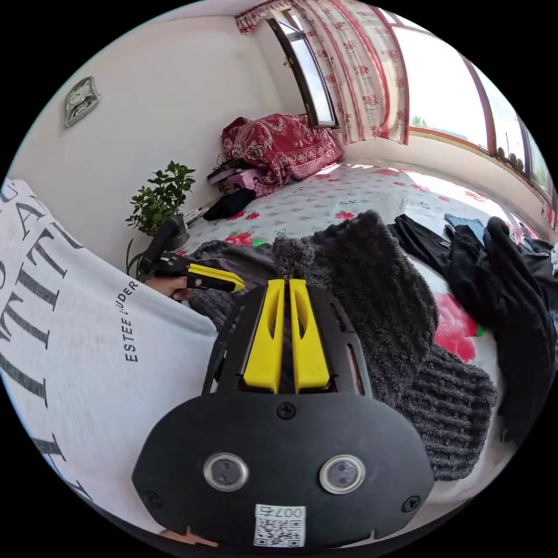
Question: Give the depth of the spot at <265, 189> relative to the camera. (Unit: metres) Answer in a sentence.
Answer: The distance between the lens and the spot at <265, 189> is 1.221m.

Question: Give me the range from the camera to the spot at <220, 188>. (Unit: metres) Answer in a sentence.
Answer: The range from the camera to the spot at <220, 188> is 1.309m.

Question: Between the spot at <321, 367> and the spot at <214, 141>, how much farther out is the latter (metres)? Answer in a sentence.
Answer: Behind the spot at <321, 367>, at a greater camera distance, sits the spot at <214, 141>, by 1.106m.

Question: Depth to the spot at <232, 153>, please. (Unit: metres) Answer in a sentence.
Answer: The photo places the spot at <232, 153> at a depth of 1.166m.

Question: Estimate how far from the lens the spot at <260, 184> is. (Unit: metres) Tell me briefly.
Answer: Measured from the camera, the spot at <260, 184> is 1.198m away.

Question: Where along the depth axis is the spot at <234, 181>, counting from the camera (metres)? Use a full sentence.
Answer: The distance from the camera to the spot at <234, 181> comes out to 1.177m.

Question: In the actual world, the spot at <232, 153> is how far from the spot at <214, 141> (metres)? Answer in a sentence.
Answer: In the real scene, the spot at <232, 153> and the spot at <214, 141> are separated by 0.309m, point to point.

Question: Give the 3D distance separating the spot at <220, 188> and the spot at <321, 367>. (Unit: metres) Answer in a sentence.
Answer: The estimated distance from the spot at <321, 367> to the spot at <220, 188> is 1.639m.

